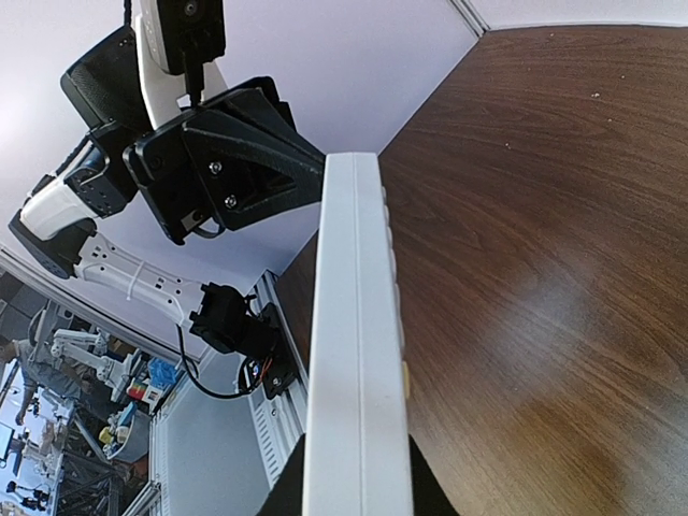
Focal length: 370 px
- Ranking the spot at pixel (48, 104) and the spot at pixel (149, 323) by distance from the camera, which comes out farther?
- the spot at pixel (149, 323)
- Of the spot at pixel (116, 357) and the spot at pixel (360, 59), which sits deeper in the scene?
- the spot at pixel (116, 357)
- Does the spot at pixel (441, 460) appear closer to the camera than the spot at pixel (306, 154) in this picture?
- no
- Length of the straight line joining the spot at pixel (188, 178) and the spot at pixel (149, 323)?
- 652 millimeters
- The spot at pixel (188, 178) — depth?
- 183 millimeters
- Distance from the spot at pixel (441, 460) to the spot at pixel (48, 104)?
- 794 millimeters
